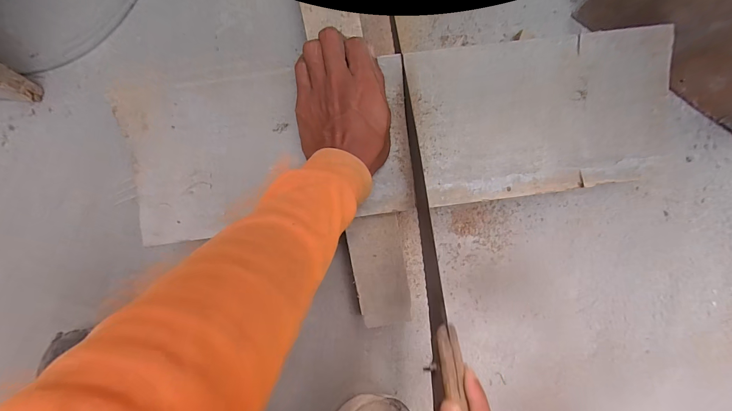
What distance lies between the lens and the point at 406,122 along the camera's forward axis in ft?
1.121

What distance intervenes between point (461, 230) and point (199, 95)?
0.320 metres

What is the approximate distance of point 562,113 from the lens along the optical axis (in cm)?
34.8

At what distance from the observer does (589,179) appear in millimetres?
354

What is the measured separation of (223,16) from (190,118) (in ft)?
0.458

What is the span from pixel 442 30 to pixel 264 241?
334 millimetres

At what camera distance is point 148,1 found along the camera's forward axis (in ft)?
1.233

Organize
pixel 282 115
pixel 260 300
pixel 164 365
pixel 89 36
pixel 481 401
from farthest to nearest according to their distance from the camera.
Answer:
pixel 89 36, pixel 282 115, pixel 481 401, pixel 260 300, pixel 164 365

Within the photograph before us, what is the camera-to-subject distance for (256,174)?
0.338m

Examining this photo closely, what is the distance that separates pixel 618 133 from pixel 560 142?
64mm

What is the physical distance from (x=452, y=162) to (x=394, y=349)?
0.780ft

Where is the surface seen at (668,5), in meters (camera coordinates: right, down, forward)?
(0.296, -0.196, 0.327)

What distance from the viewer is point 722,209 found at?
412mm

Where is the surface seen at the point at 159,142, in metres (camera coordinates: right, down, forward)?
(-0.203, -0.062, 0.329)

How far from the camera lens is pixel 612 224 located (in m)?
0.410

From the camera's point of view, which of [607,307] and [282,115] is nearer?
[282,115]

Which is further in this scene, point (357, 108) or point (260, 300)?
point (357, 108)

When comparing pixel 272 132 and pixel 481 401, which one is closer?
pixel 481 401

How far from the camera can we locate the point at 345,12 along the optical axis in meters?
0.345

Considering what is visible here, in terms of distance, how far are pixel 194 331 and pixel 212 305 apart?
0.043 feet

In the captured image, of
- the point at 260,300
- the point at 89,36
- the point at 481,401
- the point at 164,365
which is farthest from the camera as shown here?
the point at 89,36

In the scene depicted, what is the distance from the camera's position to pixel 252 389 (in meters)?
0.152

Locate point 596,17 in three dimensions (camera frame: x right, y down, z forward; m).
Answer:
(0.259, -0.211, 0.374)
